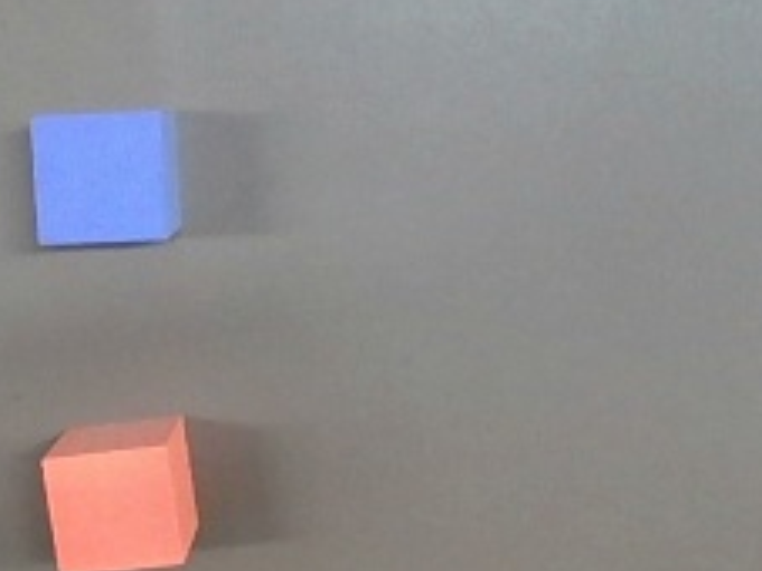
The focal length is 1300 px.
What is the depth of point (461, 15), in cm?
64.3
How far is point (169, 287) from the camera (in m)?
0.671
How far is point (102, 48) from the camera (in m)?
0.651
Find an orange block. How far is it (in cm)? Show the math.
Location: (119, 488)
Endpoints: (50, 506), (193, 488)
Size in pixels = sqrt((193 - 50)^2 + (506 - 488)^2) = 144 px
True size: about 7.0 cm
Distance = focal length * true size / size in pixels = 1300 * 7.0 / 144 = 63.2 cm
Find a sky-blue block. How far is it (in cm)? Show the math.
Location: (105, 162)
Endpoints: (36, 180), (177, 175)
Size in pixels = sqrt((177 - 36)^2 + (180 - 175)^2) = 141 px
True size: about 6.6 cm
Distance = focal length * true size / size in pixels = 1300 * 6.6 / 141 = 60.9 cm
